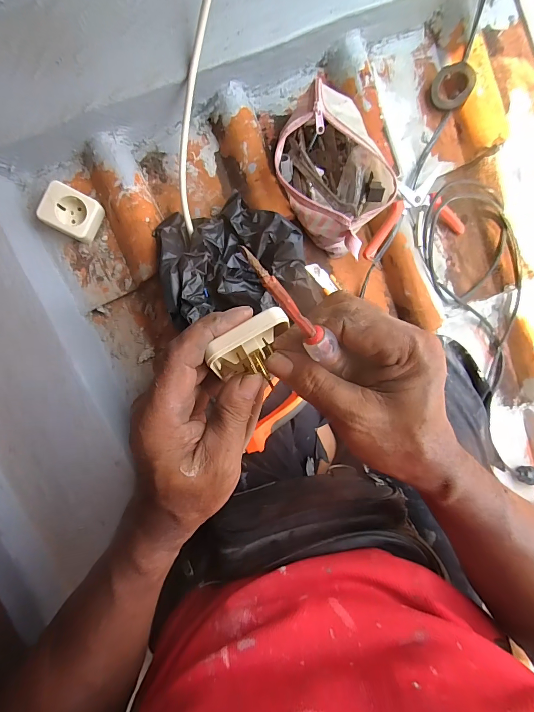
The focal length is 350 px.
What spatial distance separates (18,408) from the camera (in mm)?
427

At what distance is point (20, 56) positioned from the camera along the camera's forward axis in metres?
0.393

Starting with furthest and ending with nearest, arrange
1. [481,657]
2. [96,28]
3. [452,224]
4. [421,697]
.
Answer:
[452,224] → [96,28] → [481,657] → [421,697]

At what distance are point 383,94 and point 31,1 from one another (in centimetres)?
46.4

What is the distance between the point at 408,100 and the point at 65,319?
599 millimetres

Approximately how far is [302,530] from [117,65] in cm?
55.8

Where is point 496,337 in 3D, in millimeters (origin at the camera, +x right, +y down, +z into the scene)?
(410, -33, 616)

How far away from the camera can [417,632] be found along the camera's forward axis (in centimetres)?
22.7

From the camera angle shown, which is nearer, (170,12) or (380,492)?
(380,492)

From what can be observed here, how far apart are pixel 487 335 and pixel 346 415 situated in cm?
54.7

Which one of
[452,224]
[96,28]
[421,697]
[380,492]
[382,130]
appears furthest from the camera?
[452,224]

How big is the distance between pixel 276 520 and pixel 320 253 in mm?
402

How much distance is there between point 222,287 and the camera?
446 mm

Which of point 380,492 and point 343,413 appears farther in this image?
point 380,492

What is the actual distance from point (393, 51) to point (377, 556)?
2.214 ft

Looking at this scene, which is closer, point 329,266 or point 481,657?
point 481,657

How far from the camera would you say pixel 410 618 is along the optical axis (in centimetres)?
23.9

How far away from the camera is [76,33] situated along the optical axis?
1.307 feet

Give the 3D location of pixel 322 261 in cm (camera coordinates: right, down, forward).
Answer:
(9.0, -15.2, 55.5)

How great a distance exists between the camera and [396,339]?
0.639 feet

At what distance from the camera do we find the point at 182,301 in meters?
0.434

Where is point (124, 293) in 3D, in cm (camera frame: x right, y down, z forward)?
(-20.6, -9.1, 50.1)

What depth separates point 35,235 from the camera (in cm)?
47.2
